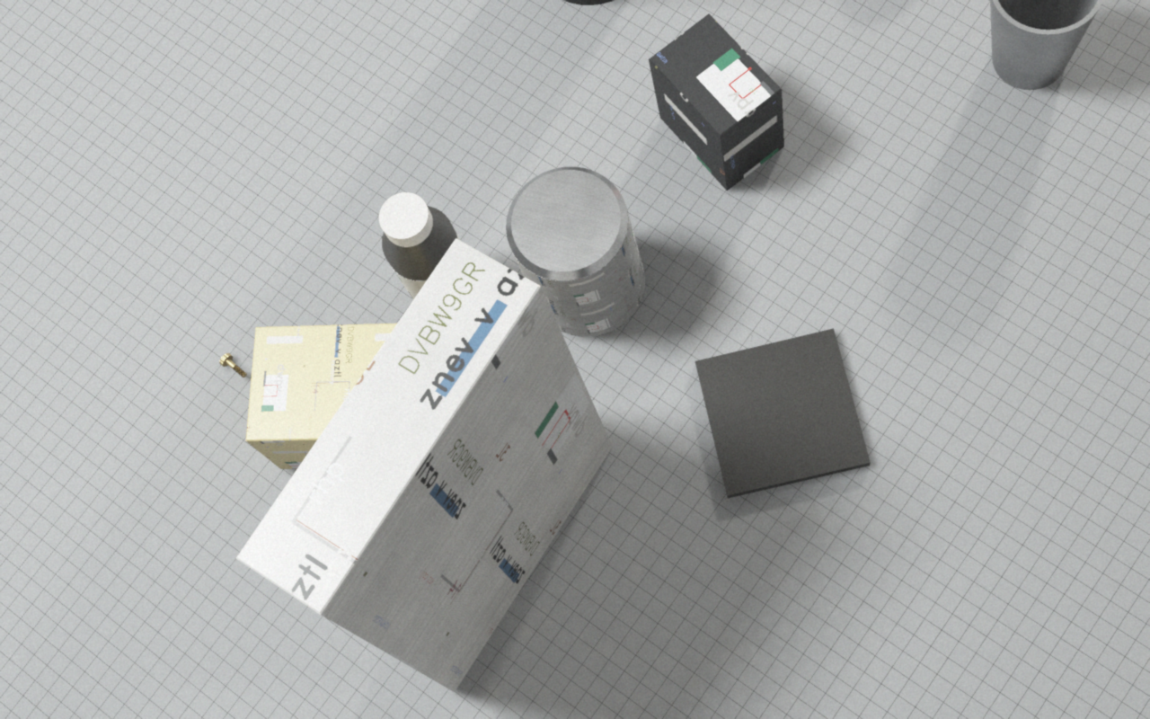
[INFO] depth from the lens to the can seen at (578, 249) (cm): 96.0
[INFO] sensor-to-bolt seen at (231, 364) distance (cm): 108.1
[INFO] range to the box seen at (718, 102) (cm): 100.7
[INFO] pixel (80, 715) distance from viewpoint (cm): 102.6
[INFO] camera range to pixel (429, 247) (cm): 98.6
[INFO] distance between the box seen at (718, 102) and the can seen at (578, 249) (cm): 13.7
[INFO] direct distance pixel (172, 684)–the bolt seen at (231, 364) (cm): 21.1
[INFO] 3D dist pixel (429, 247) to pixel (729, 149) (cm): 20.0
